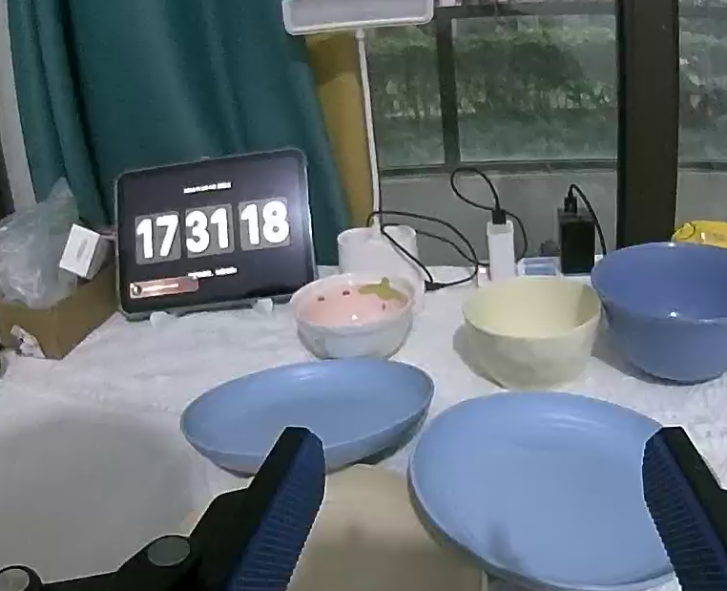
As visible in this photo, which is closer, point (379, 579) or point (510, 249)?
point (379, 579)

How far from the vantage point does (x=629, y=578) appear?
269 mm

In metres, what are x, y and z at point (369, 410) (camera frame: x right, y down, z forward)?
(0.004, 0.092, 0.472)

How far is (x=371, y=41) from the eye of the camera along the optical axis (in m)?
0.74

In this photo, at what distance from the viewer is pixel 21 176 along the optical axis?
0.70 meters

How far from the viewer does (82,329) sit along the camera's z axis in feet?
2.14

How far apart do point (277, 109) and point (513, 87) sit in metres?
0.32

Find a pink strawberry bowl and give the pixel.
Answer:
(354, 314)

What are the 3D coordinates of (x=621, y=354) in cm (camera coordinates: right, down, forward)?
(23.3, 5.6, 49.6)

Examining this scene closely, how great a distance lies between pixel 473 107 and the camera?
0.76 m

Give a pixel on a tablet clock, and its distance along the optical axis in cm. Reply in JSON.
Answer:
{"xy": [216, 233], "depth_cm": 68.7}

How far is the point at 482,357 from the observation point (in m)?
0.48

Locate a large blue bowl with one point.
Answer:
(685, 305)

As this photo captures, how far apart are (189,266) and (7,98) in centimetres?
35.8

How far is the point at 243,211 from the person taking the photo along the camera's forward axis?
0.69 m

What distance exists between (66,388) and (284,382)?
256 mm

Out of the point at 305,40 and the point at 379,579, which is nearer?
the point at 379,579

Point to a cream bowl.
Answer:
(532,328)

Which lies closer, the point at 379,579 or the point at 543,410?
the point at 379,579

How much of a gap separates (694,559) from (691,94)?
0.75 m

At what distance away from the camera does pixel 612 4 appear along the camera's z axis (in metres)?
0.66
